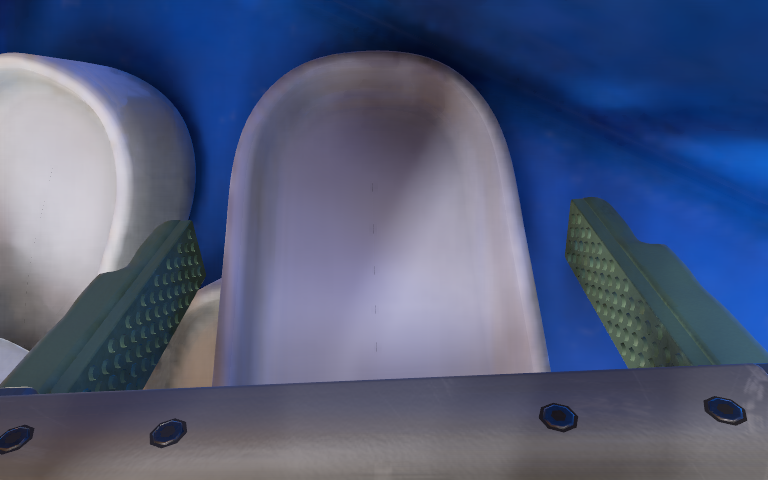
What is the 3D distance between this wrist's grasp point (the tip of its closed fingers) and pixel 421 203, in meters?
0.016

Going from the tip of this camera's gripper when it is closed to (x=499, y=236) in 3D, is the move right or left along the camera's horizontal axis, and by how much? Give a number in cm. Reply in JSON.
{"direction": "right", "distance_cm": 3.3}

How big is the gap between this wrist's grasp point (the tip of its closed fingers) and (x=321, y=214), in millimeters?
19

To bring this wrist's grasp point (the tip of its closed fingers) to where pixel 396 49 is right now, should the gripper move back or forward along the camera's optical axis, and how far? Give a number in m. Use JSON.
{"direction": "forward", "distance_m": 0.041}

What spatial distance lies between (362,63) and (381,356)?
0.299ft

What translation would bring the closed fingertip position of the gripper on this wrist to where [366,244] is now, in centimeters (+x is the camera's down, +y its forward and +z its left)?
(0.2, -0.7, 0.4)

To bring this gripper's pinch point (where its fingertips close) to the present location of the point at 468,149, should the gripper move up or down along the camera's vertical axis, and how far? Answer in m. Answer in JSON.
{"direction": "up", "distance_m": 0.028}

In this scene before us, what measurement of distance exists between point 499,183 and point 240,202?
0.073 m

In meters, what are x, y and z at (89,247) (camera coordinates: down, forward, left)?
(0.003, 0.203, 0.110)

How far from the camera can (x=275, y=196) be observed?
0.163 metres

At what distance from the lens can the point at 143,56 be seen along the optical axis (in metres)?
0.227

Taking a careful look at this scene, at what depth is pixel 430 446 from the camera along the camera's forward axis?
66mm

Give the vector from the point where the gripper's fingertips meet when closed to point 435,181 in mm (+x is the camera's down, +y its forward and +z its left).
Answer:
(-17, 2, -17)

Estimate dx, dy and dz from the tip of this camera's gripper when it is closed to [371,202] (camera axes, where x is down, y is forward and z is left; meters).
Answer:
(-0.011, -0.001, 0.003)

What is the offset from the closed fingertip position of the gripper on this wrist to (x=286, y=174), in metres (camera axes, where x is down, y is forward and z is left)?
(-0.020, 0.003, 0.029)

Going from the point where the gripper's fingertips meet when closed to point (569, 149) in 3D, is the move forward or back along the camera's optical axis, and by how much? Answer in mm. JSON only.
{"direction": "forward", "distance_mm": 37}

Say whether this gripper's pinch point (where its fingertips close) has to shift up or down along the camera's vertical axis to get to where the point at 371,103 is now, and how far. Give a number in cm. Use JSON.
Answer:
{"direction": "up", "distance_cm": 4.4}

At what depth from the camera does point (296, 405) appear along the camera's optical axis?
0.074m

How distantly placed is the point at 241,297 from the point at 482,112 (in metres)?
0.088

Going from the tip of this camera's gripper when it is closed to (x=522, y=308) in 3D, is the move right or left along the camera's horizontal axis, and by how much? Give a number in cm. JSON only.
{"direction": "right", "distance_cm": 3.6}
